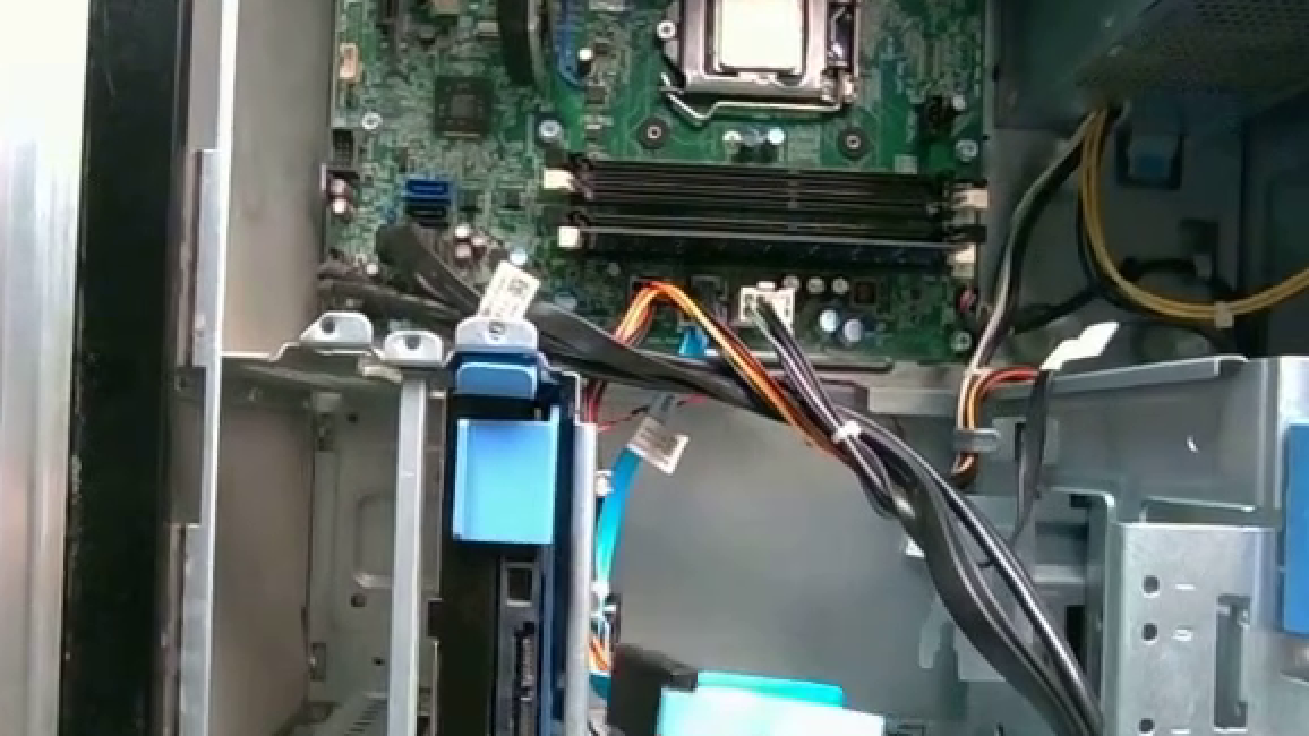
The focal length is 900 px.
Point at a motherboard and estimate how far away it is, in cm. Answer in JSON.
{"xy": [712, 87], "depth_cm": 32.9}
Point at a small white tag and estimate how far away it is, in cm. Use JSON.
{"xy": [510, 291], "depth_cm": 26.0}
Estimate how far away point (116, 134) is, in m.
0.173
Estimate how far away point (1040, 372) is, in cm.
27.6
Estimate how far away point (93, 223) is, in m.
0.173
